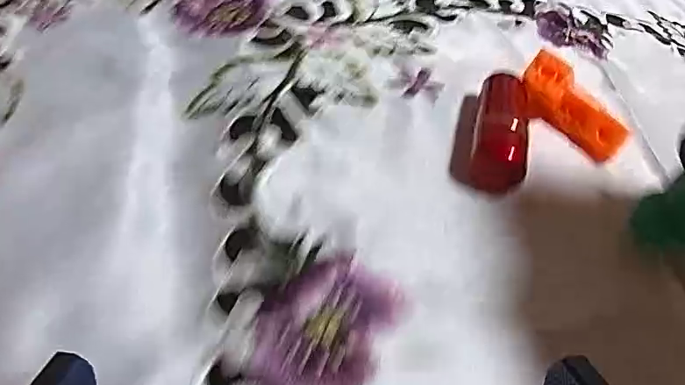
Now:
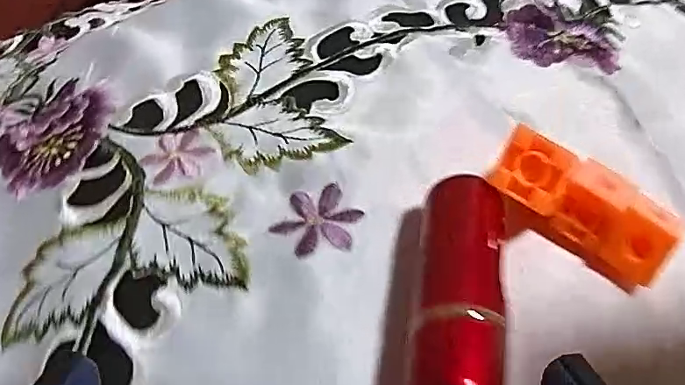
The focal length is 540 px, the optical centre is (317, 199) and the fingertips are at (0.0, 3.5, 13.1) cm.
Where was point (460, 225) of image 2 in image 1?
[504, 95]
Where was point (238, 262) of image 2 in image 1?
[368, 93]
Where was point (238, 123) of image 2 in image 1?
[363, 29]
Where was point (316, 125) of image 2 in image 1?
[414, 41]
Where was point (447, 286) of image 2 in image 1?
[498, 113]
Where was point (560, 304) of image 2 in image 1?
[555, 157]
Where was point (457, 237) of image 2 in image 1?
[503, 99]
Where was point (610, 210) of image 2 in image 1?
[589, 108]
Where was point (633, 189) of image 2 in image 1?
[603, 105]
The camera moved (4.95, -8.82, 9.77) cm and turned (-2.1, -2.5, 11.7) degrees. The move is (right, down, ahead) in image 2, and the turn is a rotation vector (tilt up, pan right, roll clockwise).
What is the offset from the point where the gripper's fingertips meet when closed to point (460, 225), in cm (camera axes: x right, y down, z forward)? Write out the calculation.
In image 1: (504, 95)
Lens distortion: too large to triangulate
Estimated depth ≈ 14.5 cm
Right of the camera = (x - centre x) · depth / focal length = (460 - 317) · 14.5 / 540 = 3.8 cm
Down from the camera = (y - centre y) · depth / focal length = (225 - 199) · 14.5 / 540 = 0.7 cm
Offset = (right, down, depth) - fingertips = (3.8, 0.7, 14.5) - (0.0, 3.5, 13.1) = (3.8, -2.8, 1.4) cm
If I closed now, would that point be between the fingertips? no
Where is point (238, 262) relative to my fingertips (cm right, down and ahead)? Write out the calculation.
In image 1: (368, 93)
Lens distortion: small
Without the rotation = (368, 93) rotated by (2.1, 2.5, -11.7) degrees = (367, 61)
Disparity in y = 61 - 262 = -201 px
Pixels from centre = 61 - 199 = -138 px
Depth = (focal length · move down - pixels from centre · move ahead) / disparity = (540 · (-8.82) - (-138) · 9.77) / (-201) = (-4762.8 - (-1348.26)) / (-201) = -3414.54 / (-201) = 17.0 cm
Right of the camera = (x - centre x) · depth / focal length = (238 - 317) · 17.0 / 540 = -2.5 cm
Down from the camera = (y - centre y) · depth / focal length = (262 - 199) · 17.0 / 540 = 2.0 cm
Offset = (right, down, depth) - fingertips = (-2.5, 2.0, 17.0) - (0.0, 3.5, 13.1) = (-2.5, -1.5, 3.9) cm
If I closed now, would that point be between the fingertips? no
